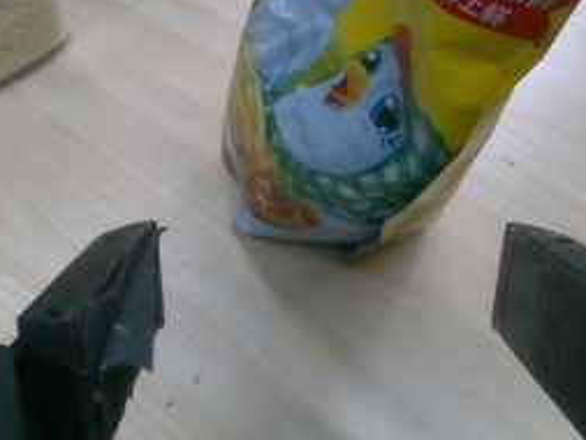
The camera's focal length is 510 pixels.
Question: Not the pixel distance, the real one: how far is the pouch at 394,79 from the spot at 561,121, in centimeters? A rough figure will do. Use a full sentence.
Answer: The distance separating the pouch at 394,79 and the spot at 561,121 is roughly 16 centimeters.

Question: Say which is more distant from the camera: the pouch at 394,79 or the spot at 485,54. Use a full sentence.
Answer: Of the pair the pouch at 394,79 and the spot at 485,54, the one farther out is the pouch at 394,79.

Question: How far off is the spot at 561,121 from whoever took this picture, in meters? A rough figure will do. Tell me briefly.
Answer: The spot at 561,121 sits 0.23 meters from the camera.

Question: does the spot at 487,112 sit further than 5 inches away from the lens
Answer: No.

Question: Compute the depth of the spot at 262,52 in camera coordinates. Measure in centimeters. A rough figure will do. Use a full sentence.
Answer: Looking through the camera, the spot at 262,52 is about 14 centimeters away.

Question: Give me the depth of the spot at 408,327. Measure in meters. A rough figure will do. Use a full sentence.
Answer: From the viewpoint of this photo, the spot at 408,327 is 0.16 meters away.

